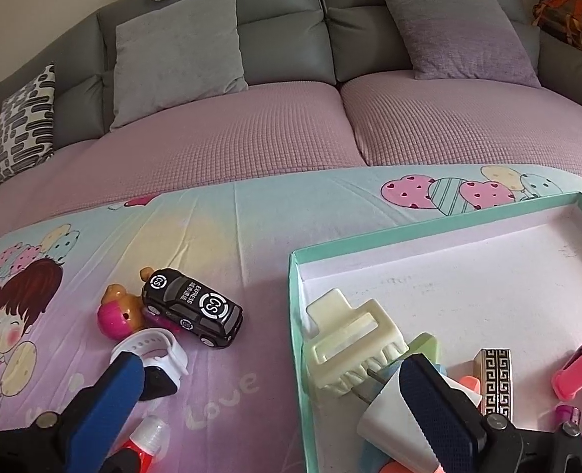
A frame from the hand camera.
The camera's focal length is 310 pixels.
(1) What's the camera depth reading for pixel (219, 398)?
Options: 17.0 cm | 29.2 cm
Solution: 17.0 cm
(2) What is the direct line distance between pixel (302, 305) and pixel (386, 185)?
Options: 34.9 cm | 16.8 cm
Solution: 16.8 cm
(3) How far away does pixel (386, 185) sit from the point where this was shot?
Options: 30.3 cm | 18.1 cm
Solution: 30.3 cm
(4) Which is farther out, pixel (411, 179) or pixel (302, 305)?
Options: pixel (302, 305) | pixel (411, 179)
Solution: pixel (411, 179)
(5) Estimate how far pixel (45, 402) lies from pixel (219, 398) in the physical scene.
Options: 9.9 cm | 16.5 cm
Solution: 16.5 cm
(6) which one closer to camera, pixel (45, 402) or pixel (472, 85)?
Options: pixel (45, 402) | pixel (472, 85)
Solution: pixel (45, 402)
